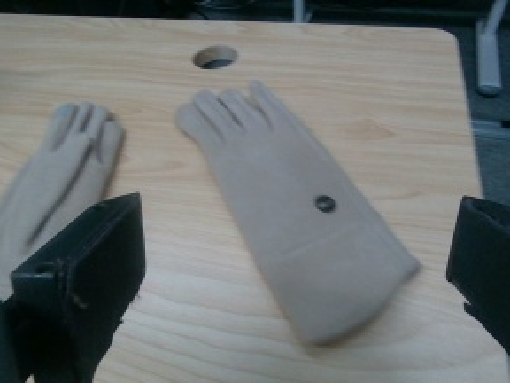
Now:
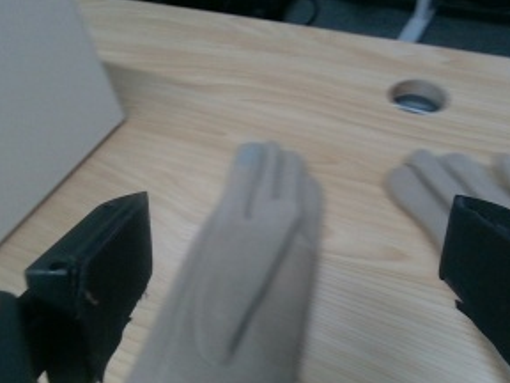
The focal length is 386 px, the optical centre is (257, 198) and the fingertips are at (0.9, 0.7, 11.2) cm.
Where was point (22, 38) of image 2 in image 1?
out of view
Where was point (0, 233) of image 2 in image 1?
out of view
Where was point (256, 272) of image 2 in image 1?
[54, 187]
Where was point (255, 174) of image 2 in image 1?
[67, 124]
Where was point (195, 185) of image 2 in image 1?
[22, 145]
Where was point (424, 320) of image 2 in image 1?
[190, 201]
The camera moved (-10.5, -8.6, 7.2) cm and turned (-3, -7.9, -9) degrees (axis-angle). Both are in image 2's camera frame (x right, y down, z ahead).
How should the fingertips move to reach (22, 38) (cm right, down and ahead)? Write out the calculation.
Same point in image 1: out of view, so can't triangulate
Estimated depth: about 24.5 cm
Right of the camera: about -15.1 cm
Down from the camera: about -10.3 cm
Offset = (right, down, depth) - fingertips = (-15.1, -10.3, 24.5) - (0.9, 0.7, 11.2) = (-16.0, -11.0, 13.3) cm
Would the fingertips close on that exact spot? no
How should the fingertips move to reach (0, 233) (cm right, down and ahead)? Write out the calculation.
Same point in image 1: out of view, so can't triangulate
Estimated depth: about 27.3 cm
Right of the camera = (x - centre x) * depth / focal length = (0 - 257) * 27.3 / 386 = -18.2 cm
Down from the camera = (y - centre y) * depth / focal length = (233 - 198) * 27.3 / 386 = 2.5 cm
Offset = (right, down, depth) - fingertips = (-18.2, 2.5, 27.3) - (0.9, 0.7, 11.2) = (-19.1, 1.8, 16.1) cm
Would the fingertips close on that exact spot? no
